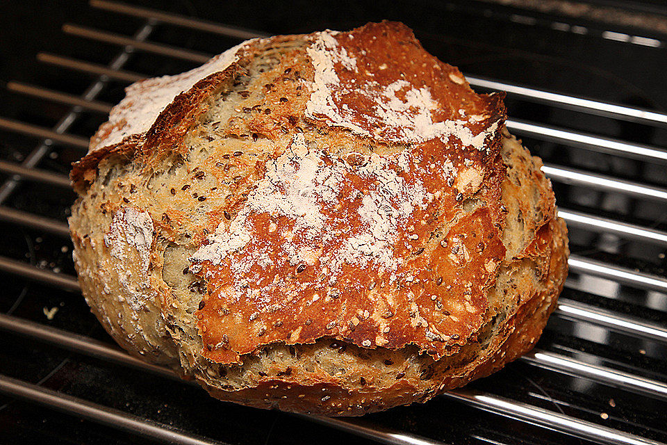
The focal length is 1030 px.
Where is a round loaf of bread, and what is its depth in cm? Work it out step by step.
Pixel: (316, 224)
Edges: (73, 206), (566, 245)
Span in the image = √((566 - 73)² + (245 - 206)²) = 495 px
Physical span ≈ 22.5 cm
Distance from the camera = focal length × physical span / span in the image = 1030 × 22.5 / 495 = 46.8 cm
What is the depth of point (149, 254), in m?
0.462
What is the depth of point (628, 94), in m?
0.627
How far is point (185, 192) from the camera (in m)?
0.472
